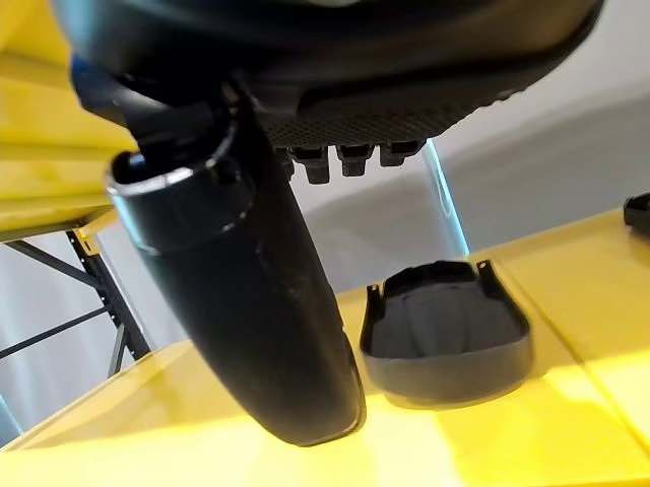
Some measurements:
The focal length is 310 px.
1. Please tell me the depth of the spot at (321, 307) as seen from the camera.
The depth is 7.4cm.
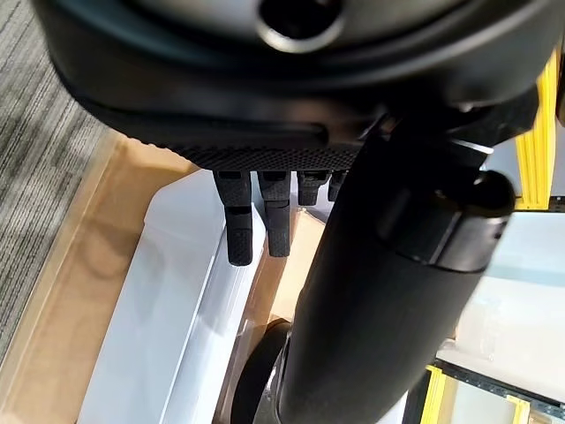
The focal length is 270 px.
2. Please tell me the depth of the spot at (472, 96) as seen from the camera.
The depth is 4.8cm.
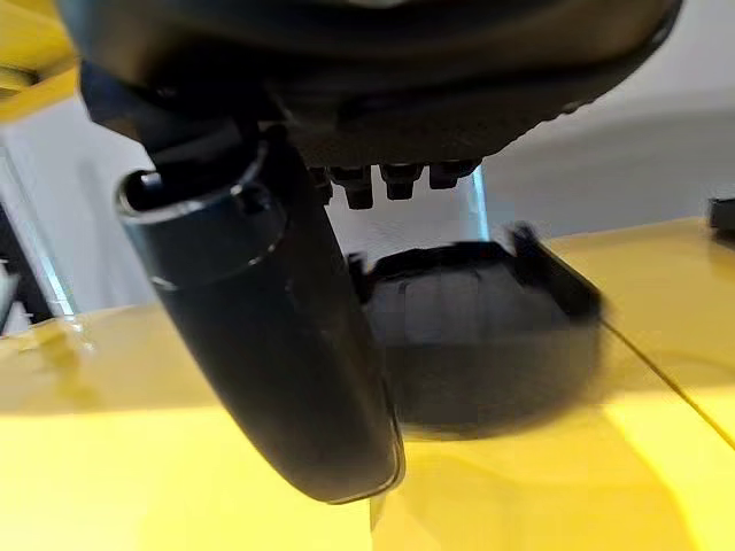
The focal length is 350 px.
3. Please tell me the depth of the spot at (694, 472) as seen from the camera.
The depth is 12.4cm.
